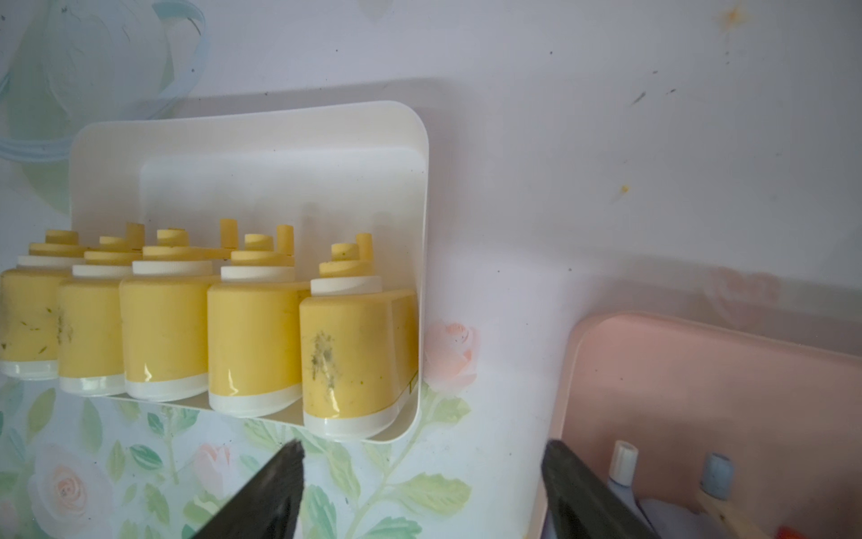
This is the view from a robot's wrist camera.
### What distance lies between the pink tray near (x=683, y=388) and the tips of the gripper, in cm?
17.7 cm in a straight line.

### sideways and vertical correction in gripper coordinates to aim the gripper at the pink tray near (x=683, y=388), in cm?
You'd move 15.4 cm right and 4.6 cm down.

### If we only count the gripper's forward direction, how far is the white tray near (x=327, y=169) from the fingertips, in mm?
That'd be 170 mm.

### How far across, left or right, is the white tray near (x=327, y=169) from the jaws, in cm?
7.3 cm left, roughly.

